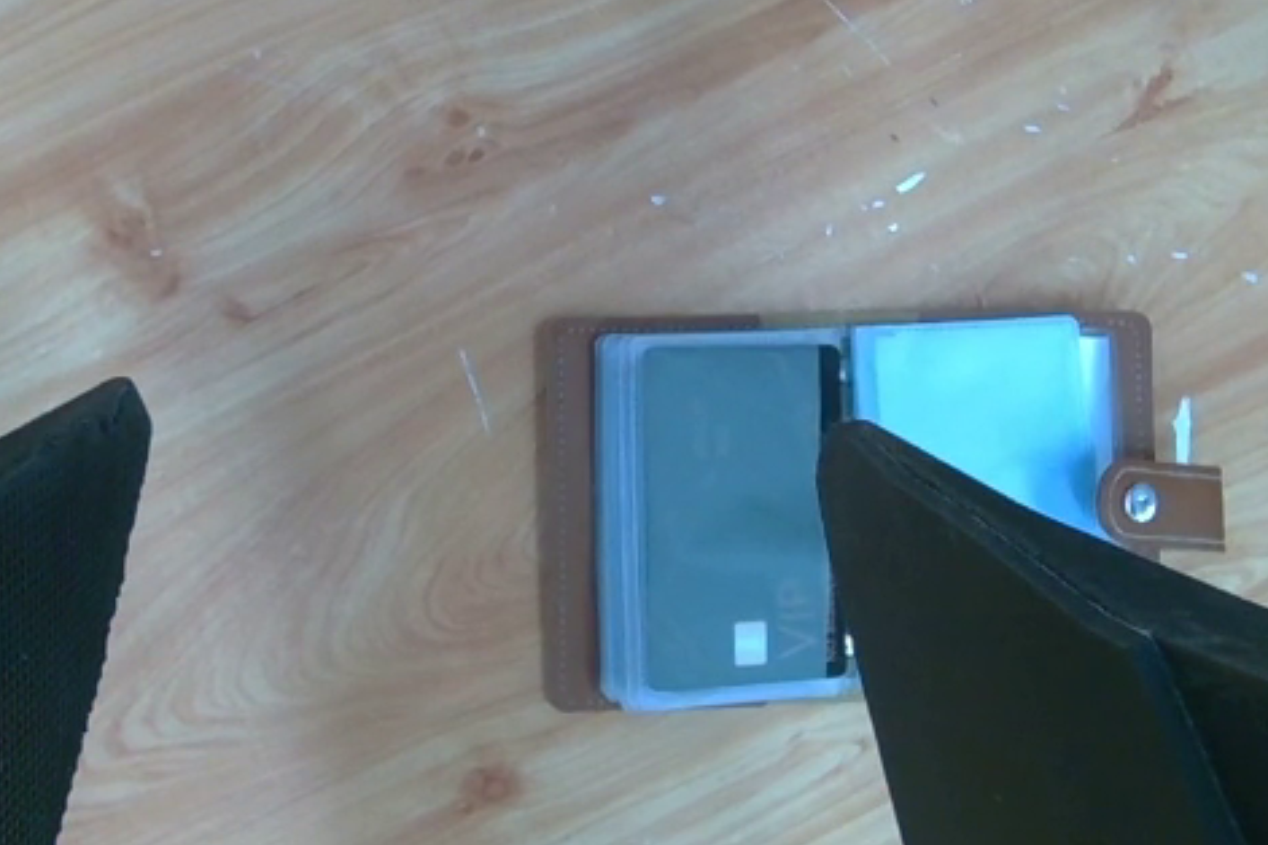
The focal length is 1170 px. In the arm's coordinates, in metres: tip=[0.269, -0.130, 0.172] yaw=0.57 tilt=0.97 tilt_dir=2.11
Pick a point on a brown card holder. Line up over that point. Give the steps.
Brown card holder: at (1183, 491)
Going straight down, the gripper lands at: (463, 406)
Error right in the image ~ 0.178 m
Error up in the image ~ -0.018 m
Image right, in the arm's axes = (cos(yaw), sin(yaw)) = (cos(0.57), sin(0.57)) = (0.842, 0.540)
Image up, in the arm's axes = (-sin(yaw), cos(yaw)) = (-0.540, 0.842)
Move = error right * image right + error up * image up = 0.178 * (0.842, 0.540) + (-0.018) * (-0.540, 0.842) = (0.160, 0.081) m
Target = tip + move = (0.269, -0.130) + (0.160, 0.081) = (0.429, -0.049) m
Length of the move = sqrt(0.160**2 + 0.081**2) = 0.179 m
Lined up before the move (within 0.02 m)? 0.179 >= 0.02, so no
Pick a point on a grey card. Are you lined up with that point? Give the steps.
Grey card: at (730, 396)
Going straight down, the gripper lands at: (463, 406)
Error right in the image ~ 0.067 m
Error up in the image ~ 0.003 m
Image right, in the arm's axes = (cos(yaw), sin(yaw)) = (cos(0.57), sin(0.57)) = (0.842, 0.540)
Image up, in the arm's axes = (-sin(yaw), cos(yaw)) = (-0.540, 0.842)
Move = error right * image right + error up * image up = 0.067 * (0.842, 0.540) + 0.003 * (-0.540, 0.842) = (0.055, 0.039) m
Target = tip + move = (0.269, -0.130) + (0.055, 0.039) = (0.324, -0.091) m
Length of the move = sqrt(0.055**2 + 0.039**2) = 0.067 m
Lined up (within 0.02 m)? 0.067 >= 0.02, so no
